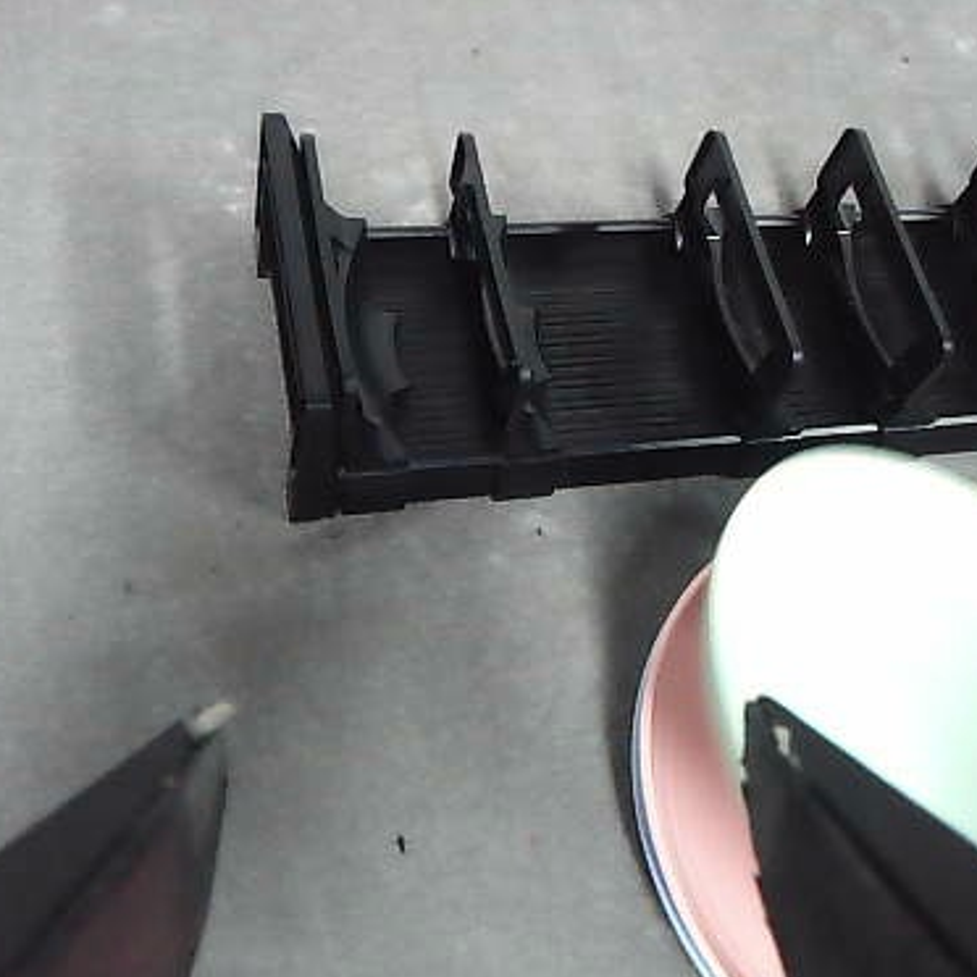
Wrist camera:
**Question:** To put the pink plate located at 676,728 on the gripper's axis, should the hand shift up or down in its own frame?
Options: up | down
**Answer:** down

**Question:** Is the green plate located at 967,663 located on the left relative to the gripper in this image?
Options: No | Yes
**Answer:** No

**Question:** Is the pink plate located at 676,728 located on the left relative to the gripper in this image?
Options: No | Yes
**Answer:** No

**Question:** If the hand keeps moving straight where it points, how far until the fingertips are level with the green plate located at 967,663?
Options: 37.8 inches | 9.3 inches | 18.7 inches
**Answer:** 9.3 inches

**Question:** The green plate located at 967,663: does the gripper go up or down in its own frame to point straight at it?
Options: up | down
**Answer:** down

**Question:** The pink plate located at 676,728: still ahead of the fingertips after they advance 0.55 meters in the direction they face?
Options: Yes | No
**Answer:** No

